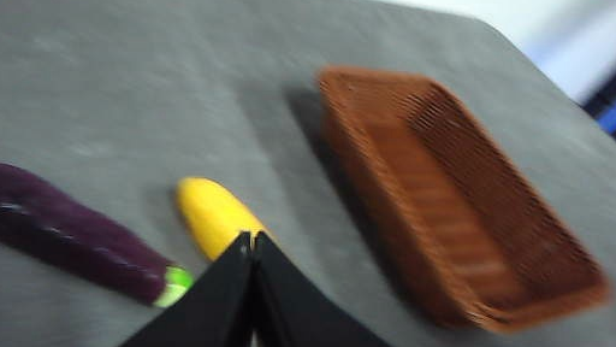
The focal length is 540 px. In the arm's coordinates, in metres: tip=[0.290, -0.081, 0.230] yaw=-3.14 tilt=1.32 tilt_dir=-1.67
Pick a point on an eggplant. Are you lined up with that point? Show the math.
Eggplant: at (6, 199)
Spot straight below the gripper: below the picture
Error right in the picture ≈ -0.094 m
Error up in the picture ≈ 0.153 m
Picture right, in the arm's axes = (cos(yaw), sin(yaw)) = (cos(-3.14), sin(-3.14)) = (-1.000, -0.002)
Picture up, in the arm's axes = (-sin(yaw), cos(yaw)) = (0.002, -1.000)
Move = error right * picture right + error up * picture up = -0.094 * (-1.000, -0.002) + 0.153 * (0.002, -1.000) = (0.094, -0.153) m
New position = tip + move = (0.290, -0.081) + (0.094, -0.153) = (0.384, -0.234) m
Length of the move = sqrt(0.094^2 + (-0.153)^2) = 0.180 m
Lined up (within 0.02 m)? 0.180 >= 0.02, so no
